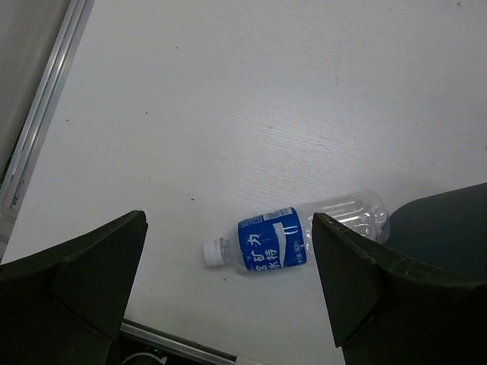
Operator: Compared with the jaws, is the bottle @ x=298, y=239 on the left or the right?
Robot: right
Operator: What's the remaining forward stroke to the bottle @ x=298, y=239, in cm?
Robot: 7.8 cm
